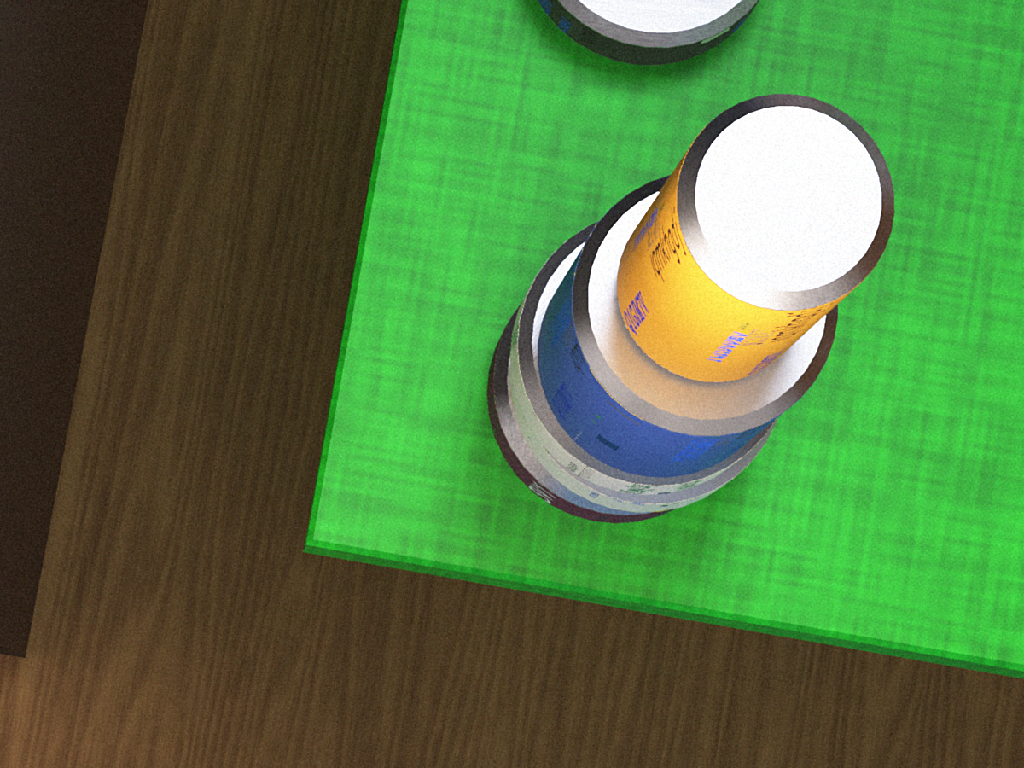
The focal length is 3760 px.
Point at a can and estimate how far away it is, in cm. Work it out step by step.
Position in the image: (755, 237)
Endpoints: (678, 164), (827, 313)
Size in pixels = √((827 − 678)² + (313 − 164)²) = 211 px
True size ≈ 5.2 cm
Depth = focal length × true size ÷ size in pixels = 3760 × 5.2 ÷ 211 = 92.7 cm
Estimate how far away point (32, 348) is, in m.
1.571
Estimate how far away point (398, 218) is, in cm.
124.7
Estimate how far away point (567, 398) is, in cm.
109.2
